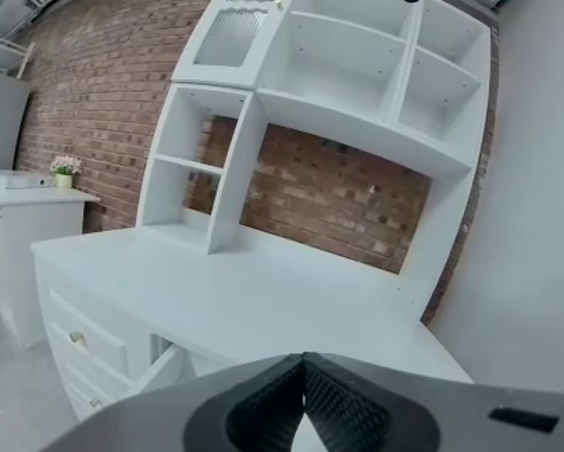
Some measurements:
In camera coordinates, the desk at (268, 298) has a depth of 47.0 centimetres.
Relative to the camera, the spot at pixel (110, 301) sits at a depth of 28.8 centimetres.
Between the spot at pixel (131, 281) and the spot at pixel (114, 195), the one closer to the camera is the spot at pixel (131, 281).
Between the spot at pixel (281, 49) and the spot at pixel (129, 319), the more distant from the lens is the spot at pixel (281, 49).
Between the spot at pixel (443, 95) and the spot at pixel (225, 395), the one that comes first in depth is the spot at pixel (225, 395).
